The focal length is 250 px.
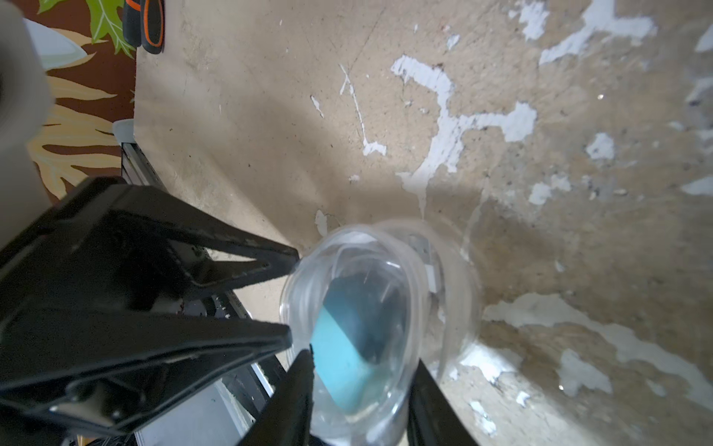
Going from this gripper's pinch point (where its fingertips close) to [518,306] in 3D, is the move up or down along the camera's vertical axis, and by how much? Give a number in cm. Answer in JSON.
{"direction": "up", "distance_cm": 1.8}

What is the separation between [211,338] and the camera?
0.090 metres

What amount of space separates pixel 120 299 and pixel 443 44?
0.180 metres

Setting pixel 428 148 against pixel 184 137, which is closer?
pixel 428 148

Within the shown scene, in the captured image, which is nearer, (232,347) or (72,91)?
(232,347)

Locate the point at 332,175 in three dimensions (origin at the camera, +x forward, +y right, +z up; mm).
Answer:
(160, -14, 28)

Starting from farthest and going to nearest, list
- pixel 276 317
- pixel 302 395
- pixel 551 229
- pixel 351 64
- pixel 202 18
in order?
pixel 202 18 → pixel 276 317 → pixel 351 64 → pixel 551 229 → pixel 302 395

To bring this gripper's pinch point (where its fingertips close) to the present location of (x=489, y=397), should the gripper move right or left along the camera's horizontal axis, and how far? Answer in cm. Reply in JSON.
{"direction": "right", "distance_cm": 6.1}

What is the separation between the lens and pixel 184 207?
0.119 metres

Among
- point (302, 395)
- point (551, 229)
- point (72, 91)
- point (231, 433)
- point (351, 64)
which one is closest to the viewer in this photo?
point (302, 395)

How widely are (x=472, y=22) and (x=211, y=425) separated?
1.432ft

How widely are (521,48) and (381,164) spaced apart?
0.238 ft

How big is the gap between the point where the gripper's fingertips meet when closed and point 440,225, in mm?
69

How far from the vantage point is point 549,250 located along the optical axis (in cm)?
9.6

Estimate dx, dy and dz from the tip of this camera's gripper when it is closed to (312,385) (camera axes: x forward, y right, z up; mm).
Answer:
(-4, -16, -5)

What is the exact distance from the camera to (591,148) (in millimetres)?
87

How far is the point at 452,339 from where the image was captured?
119mm

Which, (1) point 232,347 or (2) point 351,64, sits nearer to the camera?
(1) point 232,347

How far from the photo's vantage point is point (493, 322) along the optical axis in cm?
11.0

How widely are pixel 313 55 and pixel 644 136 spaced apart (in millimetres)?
163

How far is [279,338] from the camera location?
99 millimetres

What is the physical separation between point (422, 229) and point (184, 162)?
1.009ft

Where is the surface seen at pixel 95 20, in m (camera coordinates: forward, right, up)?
(0.373, -0.389, 0.282)

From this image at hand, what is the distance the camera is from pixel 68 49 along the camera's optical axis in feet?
1.210

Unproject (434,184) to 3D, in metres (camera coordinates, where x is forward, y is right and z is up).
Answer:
(0.121, 0.039, 0.017)

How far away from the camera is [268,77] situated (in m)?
0.193
